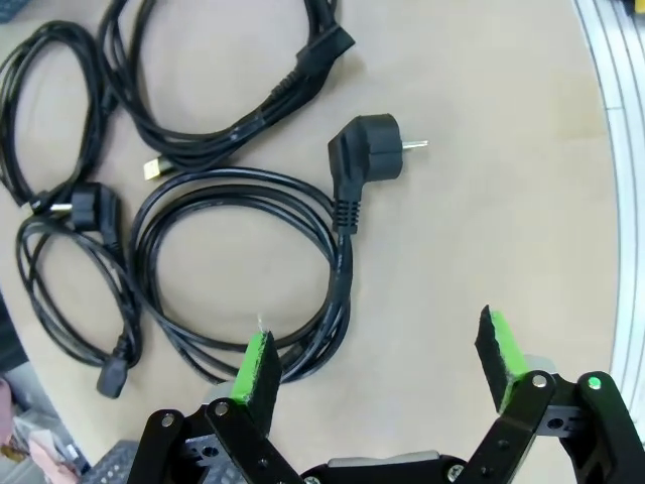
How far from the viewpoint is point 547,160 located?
20.2 centimetres

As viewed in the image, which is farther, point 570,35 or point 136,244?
point 136,244

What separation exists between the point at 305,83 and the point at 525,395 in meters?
0.187

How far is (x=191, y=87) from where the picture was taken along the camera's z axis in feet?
0.732

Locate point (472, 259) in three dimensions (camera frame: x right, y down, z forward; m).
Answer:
(0.096, 0.008, 0.225)

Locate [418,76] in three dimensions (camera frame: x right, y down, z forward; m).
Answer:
(0.058, -0.105, 0.202)

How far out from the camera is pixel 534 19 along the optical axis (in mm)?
179

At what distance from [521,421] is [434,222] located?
0.161 m

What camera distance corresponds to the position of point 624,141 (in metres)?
0.191

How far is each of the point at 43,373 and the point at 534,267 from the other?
1.667 ft

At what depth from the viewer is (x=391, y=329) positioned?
0.801ft

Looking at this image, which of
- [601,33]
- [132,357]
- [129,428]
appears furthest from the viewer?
[129,428]

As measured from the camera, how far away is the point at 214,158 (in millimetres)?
219

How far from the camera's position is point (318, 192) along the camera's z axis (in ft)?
0.732

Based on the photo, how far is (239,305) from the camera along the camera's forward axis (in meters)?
0.257

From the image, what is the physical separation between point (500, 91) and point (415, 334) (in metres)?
0.171

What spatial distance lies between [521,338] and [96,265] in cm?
34.3

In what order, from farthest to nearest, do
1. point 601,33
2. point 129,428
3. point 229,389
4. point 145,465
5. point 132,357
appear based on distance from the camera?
point 129,428 → point 132,357 → point 601,33 → point 229,389 → point 145,465

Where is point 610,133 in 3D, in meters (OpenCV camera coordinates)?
(0.199, -0.079, 0.189)

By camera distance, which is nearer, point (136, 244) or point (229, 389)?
point (229, 389)

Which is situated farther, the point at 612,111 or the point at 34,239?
the point at 34,239

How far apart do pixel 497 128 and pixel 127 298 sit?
286 mm

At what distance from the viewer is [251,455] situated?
0.078 meters
